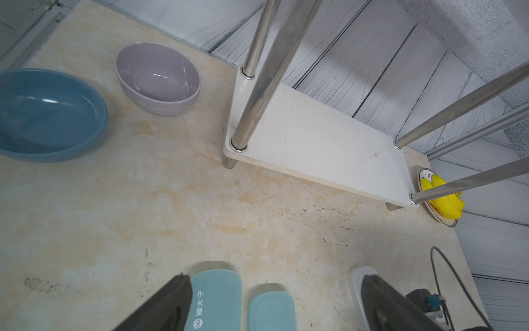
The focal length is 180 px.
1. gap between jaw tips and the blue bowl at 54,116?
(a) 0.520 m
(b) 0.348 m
b
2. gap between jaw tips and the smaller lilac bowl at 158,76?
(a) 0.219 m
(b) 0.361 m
b
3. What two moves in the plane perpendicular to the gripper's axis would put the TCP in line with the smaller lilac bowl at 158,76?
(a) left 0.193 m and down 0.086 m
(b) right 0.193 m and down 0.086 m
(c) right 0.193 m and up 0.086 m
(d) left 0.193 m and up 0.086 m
d
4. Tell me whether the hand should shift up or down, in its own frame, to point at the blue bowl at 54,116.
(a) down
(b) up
b
